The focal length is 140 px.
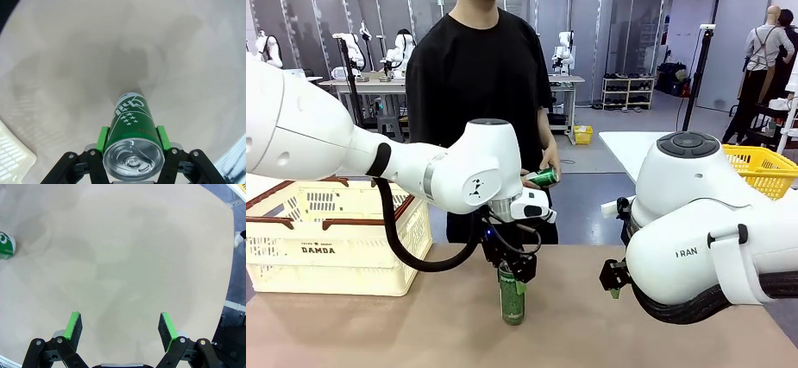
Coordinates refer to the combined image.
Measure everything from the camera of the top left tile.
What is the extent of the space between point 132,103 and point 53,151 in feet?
0.778

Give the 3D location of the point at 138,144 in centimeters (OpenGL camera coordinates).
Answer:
(1.3, -3.8, -10.0)

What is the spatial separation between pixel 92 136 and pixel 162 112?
0.142m

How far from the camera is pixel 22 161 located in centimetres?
24.1

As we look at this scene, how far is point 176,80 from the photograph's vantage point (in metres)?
0.224

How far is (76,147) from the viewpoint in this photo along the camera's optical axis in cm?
26.9

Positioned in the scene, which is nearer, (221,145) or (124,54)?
(124,54)

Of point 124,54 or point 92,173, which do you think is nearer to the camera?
point 92,173

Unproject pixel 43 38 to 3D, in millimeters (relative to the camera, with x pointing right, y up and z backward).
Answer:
(-138, 98, -205)

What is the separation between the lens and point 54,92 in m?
0.234

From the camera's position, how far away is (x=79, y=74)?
22.4cm

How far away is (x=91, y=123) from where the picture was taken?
251 millimetres

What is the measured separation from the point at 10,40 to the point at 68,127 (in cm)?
22.0

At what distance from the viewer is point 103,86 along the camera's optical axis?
0.753 feet

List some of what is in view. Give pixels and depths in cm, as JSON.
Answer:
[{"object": "slim green metal can", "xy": [132, 119], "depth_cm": 12.4}, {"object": "beige matte counter", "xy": [180, 50], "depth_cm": 20.9}]

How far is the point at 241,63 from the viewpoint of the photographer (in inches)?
8.27

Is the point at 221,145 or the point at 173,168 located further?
the point at 221,145

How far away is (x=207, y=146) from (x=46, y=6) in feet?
1.457
